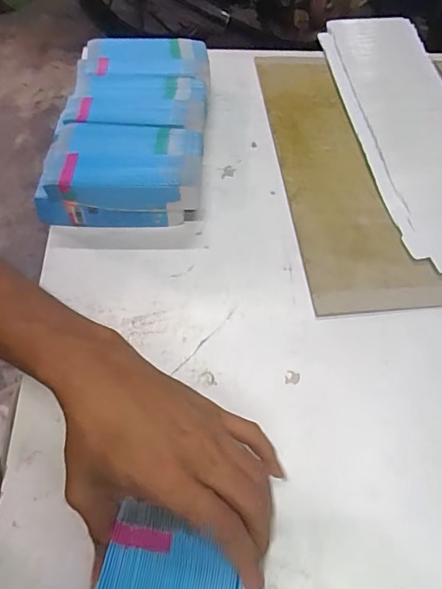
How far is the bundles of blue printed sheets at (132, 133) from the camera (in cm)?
53.5
